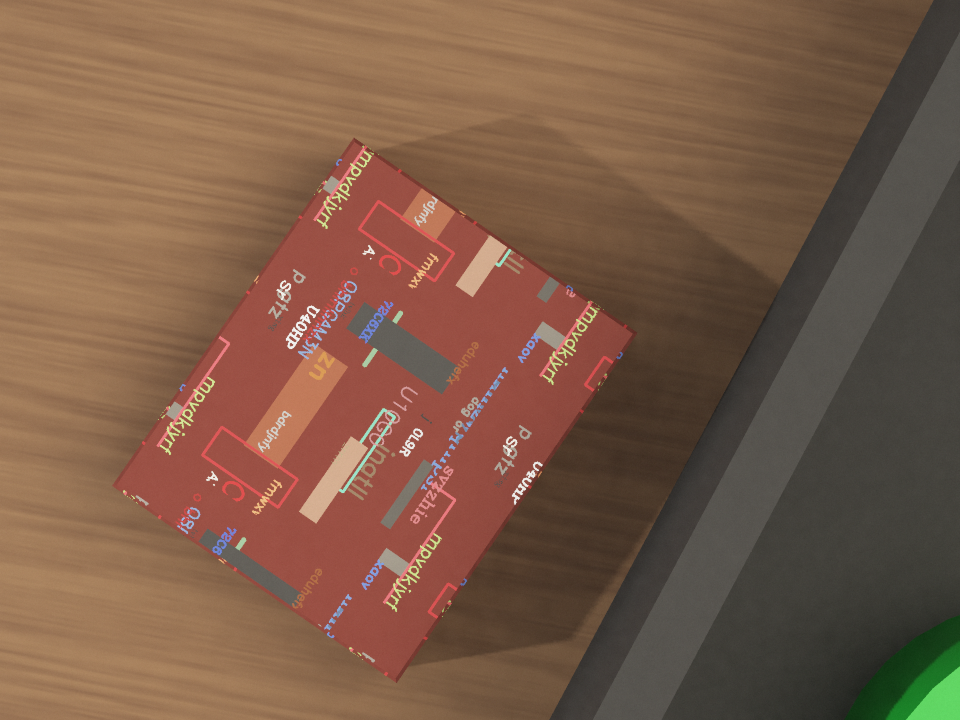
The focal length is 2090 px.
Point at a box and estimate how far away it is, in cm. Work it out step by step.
Pixel: (375, 410)
Opposite edges: (254, 584), (494, 235)
Span in pixels = sqrt((494 - 254)**2 + (584 - 235)**2) = 424 px
Physical span ~ 9.0 cm
Distance = focal length * physical span / span in pixels = 2090 * 9.0 / 424 = 44.4 cm
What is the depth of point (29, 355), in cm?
47.5
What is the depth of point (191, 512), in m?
0.445
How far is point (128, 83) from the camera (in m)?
0.477
